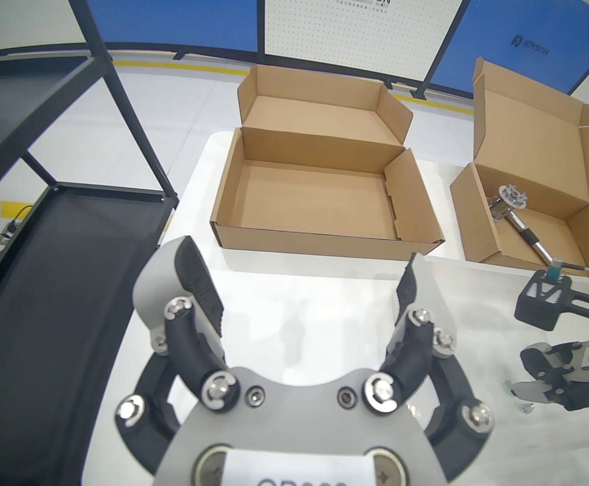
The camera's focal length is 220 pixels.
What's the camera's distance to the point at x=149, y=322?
approximately 8 centimeters
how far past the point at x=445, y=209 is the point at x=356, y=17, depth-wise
approximately 101 centimeters
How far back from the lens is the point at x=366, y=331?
approximately 30 centimeters
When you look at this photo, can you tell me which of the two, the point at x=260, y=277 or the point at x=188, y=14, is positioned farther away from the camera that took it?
the point at x=188, y=14
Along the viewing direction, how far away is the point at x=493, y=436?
approximately 25 centimeters
